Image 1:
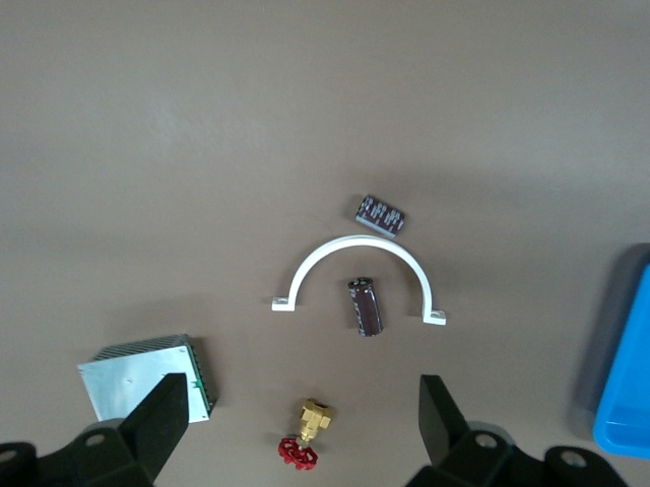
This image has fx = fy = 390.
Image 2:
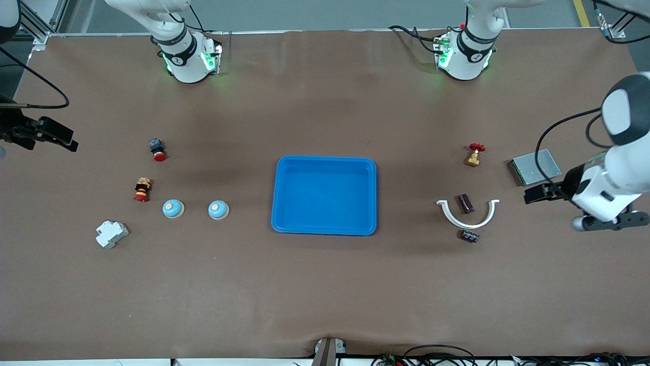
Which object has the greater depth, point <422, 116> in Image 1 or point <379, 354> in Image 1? Point <379, 354> in Image 1.
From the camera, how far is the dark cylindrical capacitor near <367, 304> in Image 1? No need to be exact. Approximately 44 cm.
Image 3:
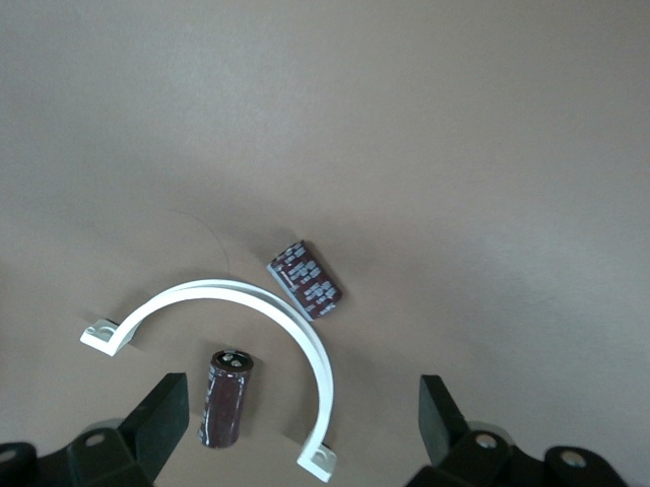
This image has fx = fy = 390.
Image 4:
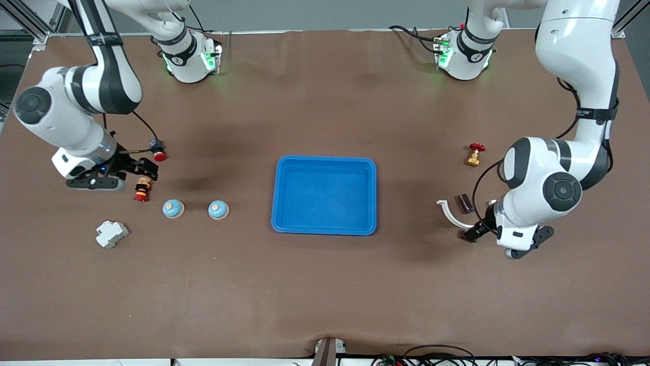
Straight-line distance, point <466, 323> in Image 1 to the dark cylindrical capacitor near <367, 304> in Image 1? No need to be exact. Approximately 13 cm.
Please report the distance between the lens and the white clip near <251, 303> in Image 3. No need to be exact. Approximately 26 cm.
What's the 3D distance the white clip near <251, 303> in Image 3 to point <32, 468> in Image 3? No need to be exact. Approximately 16 cm.
